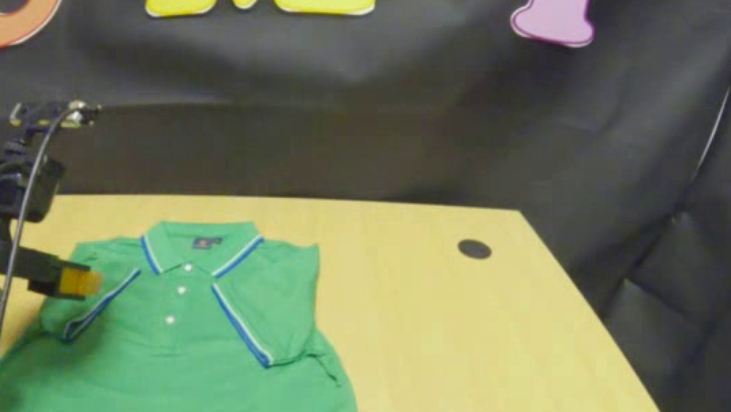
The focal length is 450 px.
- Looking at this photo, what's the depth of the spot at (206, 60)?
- Roughly 61.2 centimetres.
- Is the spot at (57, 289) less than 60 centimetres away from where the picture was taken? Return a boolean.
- True
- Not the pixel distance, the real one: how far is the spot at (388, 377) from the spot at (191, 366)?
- Roughly 20.1 centimetres.
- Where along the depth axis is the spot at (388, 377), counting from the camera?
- Roughly 40.3 centimetres.
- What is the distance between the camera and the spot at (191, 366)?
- Roughly 38.6 centimetres.
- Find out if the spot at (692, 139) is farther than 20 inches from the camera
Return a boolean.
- True
